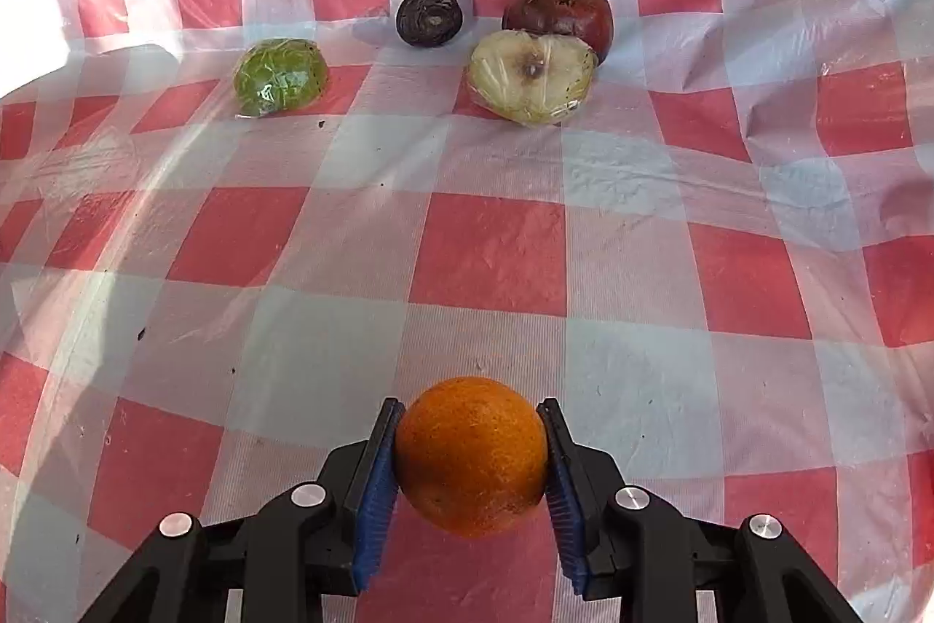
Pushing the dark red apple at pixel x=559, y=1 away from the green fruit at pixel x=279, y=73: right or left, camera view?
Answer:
right
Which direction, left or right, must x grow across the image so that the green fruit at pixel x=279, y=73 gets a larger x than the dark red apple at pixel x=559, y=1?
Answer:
left
